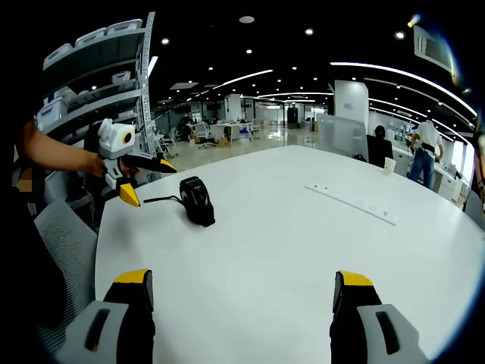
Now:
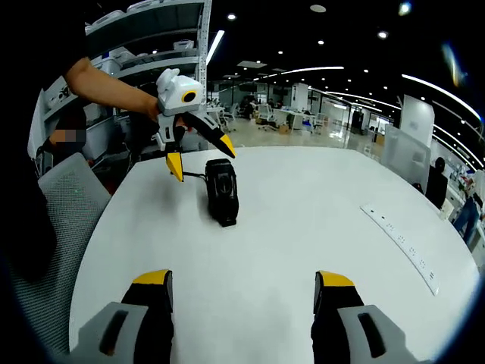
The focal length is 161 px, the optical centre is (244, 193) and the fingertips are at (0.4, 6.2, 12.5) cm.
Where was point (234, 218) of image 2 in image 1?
[212, 218]
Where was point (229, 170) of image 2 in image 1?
[201, 183]
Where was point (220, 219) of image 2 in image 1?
[203, 222]
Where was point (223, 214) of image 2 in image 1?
[204, 217]
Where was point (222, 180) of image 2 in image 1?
[198, 191]
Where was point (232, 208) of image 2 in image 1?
[209, 211]
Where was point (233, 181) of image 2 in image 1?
[205, 190]
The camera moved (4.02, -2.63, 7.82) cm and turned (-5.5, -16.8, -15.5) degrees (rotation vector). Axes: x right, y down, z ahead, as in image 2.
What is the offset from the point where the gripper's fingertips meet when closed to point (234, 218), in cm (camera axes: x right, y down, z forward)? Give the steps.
Same point in image 1: (212, 218)
Lens distortion: small
Corrected for the turn = (212, 218) rotated by (5.5, 16.8, 15.5) degrees = (256, 199)
Disparity in x = 256 - 234 = 22 px
Pixels from centre = 256 - 244 = 12 px
Depth = (focal length * move right - pixels from centre * move ahead) / disparity = (161 * 4.02 - 12 * 7.82) / 22 = (647.22 - 93.84) / 22 = 553.38 / 22 = 25.2 cm
Right of the camera = (x - centre x) * depth / focal length = (234 - 244) * 25.2 / 161 = -1.6 cm
Down from the camera = (y - centre y) * depth / focal length = (218 - 193) * 25.2 / 161 = 3.9 cm
From the fingertips = (right, down, depth) - fingertips = (-1.6, 3.9, 25.2) - (0.4, 6.2, 12.5) = (-2.0, -2.3, 12.7) cm
Would the fingertips close on that exact spot? no
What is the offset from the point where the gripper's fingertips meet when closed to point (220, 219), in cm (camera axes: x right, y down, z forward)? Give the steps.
Same point in image 1: (203, 222)
Lens distortion: too large to triangulate
Depth: about 25.3 cm
Right of the camera = (x - centre x) * depth / focal length = (220 - 244) * 25.3 / 161 = -3.8 cm
Down from the camera = (y - centre y) * depth / focal length = (219 - 193) * 25.3 / 161 = 4.1 cm
From the fingertips = (right, down, depth) - fingertips = (-3.8, 4.1, 25.3) - (0.4, 6.2, 12.5) = (-4.2, -2.1, 12.8) cm
Would the fingertips close on that exact spot? no
